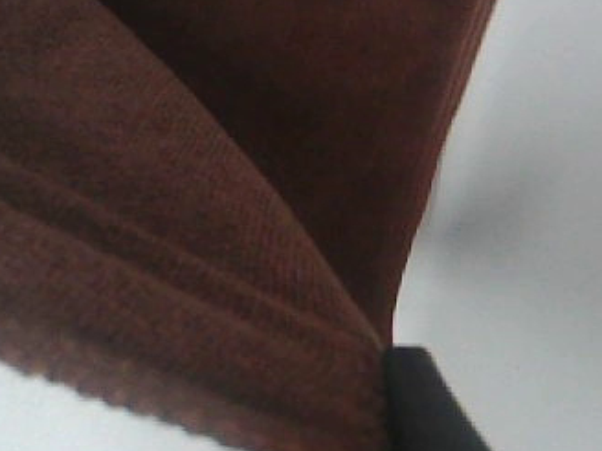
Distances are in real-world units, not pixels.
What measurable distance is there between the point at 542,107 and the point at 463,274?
5.7cm

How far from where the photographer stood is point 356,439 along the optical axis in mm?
94

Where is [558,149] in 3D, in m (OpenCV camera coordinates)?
(0.079, -0.023, 0.276)

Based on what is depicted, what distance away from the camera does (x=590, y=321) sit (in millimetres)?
273

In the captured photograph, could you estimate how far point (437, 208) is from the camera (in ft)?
0.920

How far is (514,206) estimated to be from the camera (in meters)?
0.276

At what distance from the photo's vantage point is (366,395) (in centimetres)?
10.3

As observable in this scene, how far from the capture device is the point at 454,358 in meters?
0.276

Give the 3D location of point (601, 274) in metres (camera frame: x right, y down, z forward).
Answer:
(0.091, 0.015, 0.273)

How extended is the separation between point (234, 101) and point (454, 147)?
0.069 metres

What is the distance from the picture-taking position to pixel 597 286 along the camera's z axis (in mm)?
273

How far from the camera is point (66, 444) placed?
0.286 m

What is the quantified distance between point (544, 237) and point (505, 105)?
43 mm

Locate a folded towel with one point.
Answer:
(155, 85)

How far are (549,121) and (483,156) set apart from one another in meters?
0.023
